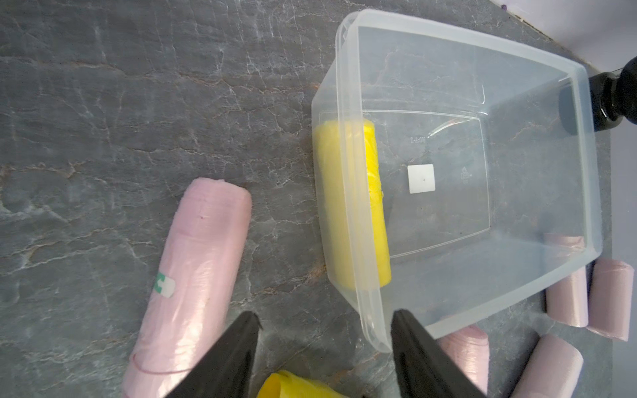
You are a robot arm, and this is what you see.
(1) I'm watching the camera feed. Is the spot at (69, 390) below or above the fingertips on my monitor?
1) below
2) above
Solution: 1)
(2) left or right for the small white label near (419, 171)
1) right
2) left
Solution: 1)
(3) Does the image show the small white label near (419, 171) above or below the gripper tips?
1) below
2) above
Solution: 2)
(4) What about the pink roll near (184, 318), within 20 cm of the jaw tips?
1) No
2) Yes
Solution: 2)
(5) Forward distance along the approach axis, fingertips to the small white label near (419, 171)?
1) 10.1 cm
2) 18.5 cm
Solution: 2)
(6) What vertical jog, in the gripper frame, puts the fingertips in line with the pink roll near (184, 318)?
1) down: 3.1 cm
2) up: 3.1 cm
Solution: 1)
